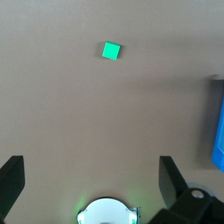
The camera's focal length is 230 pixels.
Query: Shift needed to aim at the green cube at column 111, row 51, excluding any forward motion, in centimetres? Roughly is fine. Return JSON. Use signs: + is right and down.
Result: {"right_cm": 2, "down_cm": -11}
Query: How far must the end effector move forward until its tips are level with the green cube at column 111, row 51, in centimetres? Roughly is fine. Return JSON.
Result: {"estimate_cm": 40}
